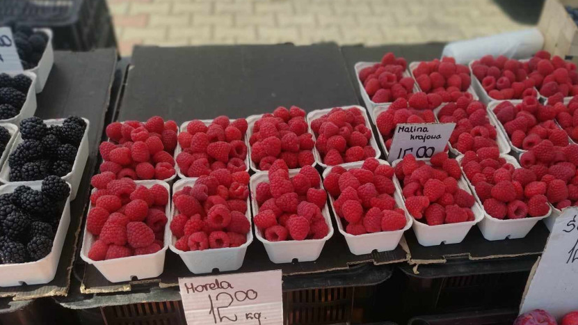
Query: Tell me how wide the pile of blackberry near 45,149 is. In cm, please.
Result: 10.0 cm
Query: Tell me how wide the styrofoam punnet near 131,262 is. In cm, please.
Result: 10.8 cm
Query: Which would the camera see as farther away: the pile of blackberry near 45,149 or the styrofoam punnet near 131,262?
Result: The pile of blackberry
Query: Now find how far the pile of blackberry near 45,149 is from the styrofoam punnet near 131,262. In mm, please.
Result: 204 mm
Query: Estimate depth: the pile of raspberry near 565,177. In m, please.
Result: 0.800 m
